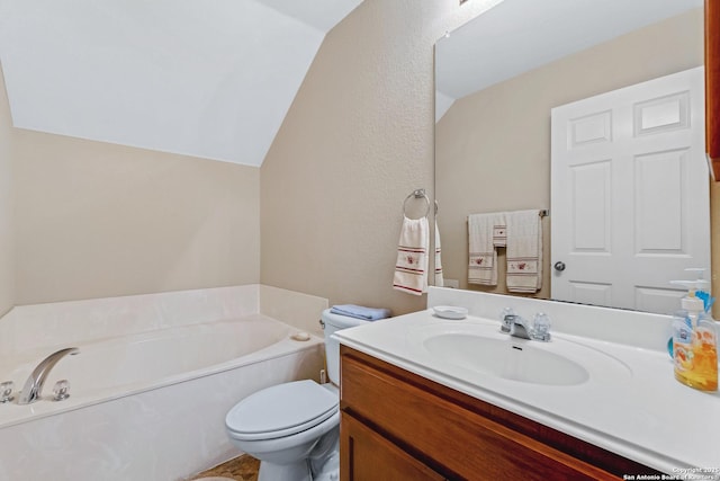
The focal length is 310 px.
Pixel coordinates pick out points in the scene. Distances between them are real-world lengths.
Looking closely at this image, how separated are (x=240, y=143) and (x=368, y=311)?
1845 millimetres

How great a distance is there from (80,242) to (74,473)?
1.38 m

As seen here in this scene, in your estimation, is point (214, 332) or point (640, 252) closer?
point (640, 252)

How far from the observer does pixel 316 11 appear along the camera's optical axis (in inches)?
74.0

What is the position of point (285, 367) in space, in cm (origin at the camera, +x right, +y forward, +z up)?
(-46, 191, -77)

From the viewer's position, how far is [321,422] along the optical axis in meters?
1.32

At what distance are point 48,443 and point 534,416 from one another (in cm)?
180

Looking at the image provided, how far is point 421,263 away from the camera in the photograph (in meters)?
1.40

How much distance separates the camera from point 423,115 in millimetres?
1479

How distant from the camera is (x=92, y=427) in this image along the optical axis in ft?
4.44

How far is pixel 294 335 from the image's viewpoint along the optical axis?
7.10 ft

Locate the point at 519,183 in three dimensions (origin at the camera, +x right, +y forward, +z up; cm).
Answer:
(59, 117, 21)

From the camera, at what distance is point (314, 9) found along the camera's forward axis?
6.11 feet

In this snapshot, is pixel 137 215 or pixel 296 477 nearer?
pixel 296 477

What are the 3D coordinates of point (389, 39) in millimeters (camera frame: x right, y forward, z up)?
(155, 1633, 1041)

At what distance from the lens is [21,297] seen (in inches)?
74.7

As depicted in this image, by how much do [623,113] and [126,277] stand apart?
2821 mm

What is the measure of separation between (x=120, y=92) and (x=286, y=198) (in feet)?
3.98

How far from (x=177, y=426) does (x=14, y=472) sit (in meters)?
0.55

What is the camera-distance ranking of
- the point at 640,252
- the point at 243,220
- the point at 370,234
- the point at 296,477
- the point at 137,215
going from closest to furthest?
the point at 640,252
the point at 296,477
the point at 370,234
the point at 137,215
the point at 243,220

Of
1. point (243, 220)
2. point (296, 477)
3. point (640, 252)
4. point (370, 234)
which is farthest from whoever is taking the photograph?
point (243, 220)

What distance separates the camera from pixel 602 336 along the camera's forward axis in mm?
934

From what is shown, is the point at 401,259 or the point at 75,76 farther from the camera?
the point at 75,76
